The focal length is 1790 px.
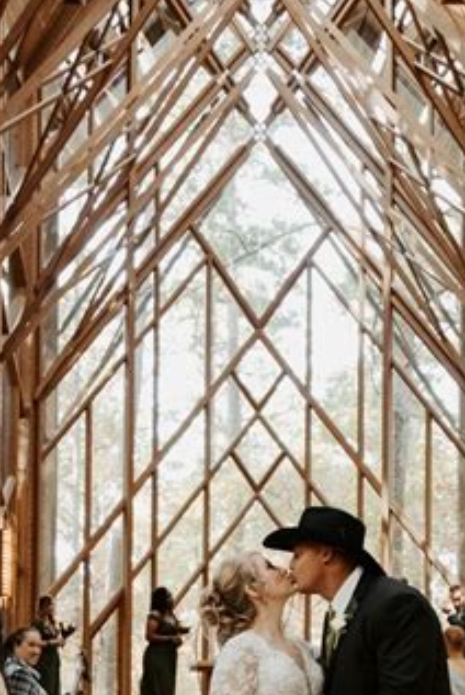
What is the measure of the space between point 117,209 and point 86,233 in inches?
94.3

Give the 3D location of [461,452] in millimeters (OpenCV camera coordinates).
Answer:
(2660, 1219, 20704)

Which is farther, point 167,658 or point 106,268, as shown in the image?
point 106,268

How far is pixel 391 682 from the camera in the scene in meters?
4.62

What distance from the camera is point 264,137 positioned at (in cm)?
2179

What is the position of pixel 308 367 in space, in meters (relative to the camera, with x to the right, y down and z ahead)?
(0.90, 0.24, 21.41)

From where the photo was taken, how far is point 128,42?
15.4 m

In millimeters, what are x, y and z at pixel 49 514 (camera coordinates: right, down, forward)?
(-2118, 1930, 20772)

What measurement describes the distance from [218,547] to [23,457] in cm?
273

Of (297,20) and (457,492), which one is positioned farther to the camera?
(457,492)

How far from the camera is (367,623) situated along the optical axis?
4.77 m

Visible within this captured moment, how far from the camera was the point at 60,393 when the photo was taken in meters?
21.1

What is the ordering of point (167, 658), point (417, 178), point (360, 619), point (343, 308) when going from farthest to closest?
1. point (343, 308)
2. point (417, 178)
3. point (167, 658)
4. point (360, 619)

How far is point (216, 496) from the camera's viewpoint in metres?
21.2

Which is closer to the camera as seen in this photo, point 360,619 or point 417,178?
point 360,619

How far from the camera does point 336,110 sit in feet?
66.5

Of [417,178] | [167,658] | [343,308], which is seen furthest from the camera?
[343,308]

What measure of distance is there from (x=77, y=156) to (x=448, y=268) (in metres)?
4.67

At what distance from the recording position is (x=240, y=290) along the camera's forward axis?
70.5 feet

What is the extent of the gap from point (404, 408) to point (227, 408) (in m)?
2.11

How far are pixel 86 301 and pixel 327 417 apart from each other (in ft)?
10.3

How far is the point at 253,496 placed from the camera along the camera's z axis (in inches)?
832

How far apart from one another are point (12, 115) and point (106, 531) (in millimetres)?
8190
